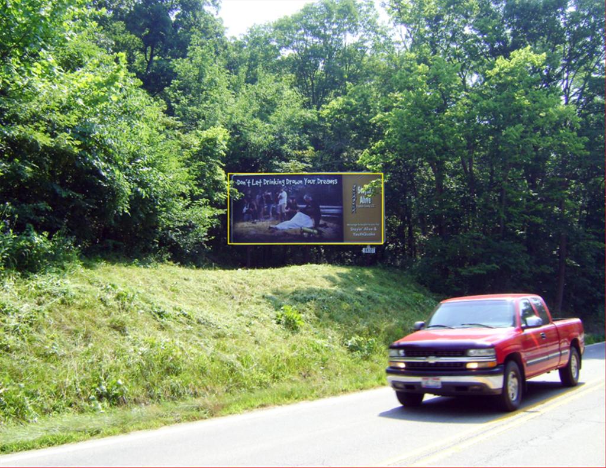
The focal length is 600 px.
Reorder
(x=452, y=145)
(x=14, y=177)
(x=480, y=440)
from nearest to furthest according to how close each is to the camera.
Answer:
(x=480, y=440)
(x=14, y=177)
(x=452, y=145)

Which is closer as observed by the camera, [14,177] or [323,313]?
[14,177]

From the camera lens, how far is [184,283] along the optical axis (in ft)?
55.5

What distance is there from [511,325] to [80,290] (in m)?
8.71

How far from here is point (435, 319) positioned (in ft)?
35.9

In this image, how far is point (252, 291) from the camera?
18000 millimetres

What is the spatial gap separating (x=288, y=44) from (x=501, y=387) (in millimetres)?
43423

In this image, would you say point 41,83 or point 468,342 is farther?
point 41,83

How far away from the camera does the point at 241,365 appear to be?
1249cm

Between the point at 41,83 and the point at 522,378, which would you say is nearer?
the point at 522,378

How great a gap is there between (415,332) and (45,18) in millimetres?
11333

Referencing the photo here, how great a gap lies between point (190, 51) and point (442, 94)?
59.8 feet

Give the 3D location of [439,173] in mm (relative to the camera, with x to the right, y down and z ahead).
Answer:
(5979, -2646, 26406)

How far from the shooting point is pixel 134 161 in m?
18.8

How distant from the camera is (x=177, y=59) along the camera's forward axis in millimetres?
38344

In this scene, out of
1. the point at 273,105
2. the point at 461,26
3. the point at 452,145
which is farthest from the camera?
the point at 273,105

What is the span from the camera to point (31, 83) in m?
14.5

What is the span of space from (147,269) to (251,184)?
10.1 metres

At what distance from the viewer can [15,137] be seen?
14.2 m

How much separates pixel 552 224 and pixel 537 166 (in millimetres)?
2831

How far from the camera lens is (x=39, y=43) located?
14.9 meters

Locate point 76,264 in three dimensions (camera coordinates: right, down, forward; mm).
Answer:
(-5383, 730, 14289)

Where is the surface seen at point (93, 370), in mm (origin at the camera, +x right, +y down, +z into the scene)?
(-3632, 2356, 10430)
